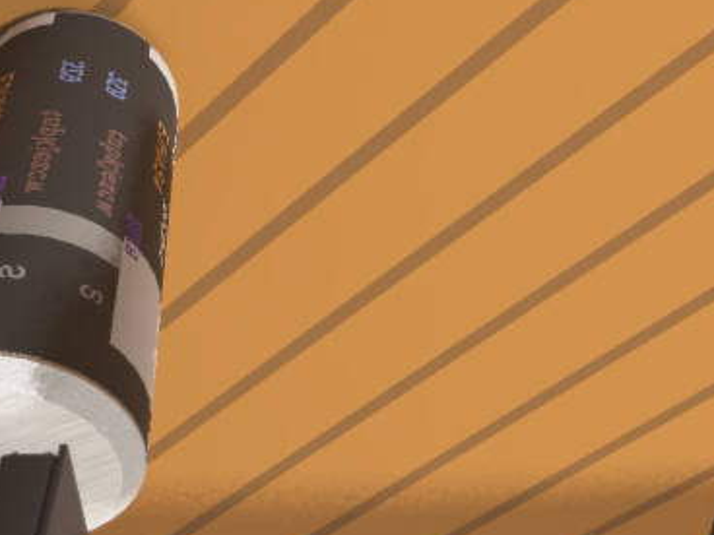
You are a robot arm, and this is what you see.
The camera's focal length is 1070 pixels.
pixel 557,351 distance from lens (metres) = 0.37
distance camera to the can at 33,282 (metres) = 0.19
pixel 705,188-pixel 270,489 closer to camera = pixel 705,188
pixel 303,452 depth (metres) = 0.40
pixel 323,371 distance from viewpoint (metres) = 0.37
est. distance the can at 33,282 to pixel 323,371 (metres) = 0.19
